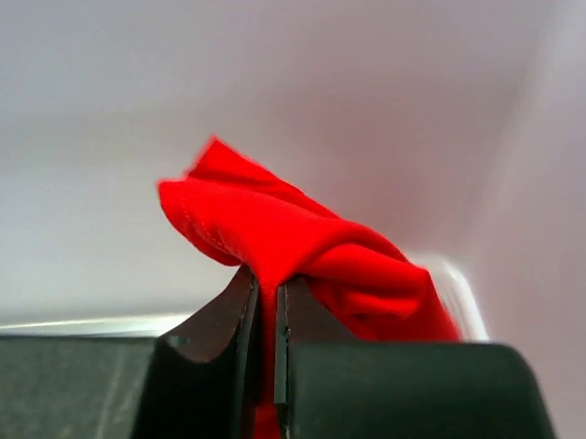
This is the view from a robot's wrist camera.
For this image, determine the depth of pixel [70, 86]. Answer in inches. 14.1 in
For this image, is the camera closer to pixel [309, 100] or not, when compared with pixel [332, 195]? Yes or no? yes
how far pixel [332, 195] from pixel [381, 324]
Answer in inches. 13.4 in
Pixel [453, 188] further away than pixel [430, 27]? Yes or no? yes
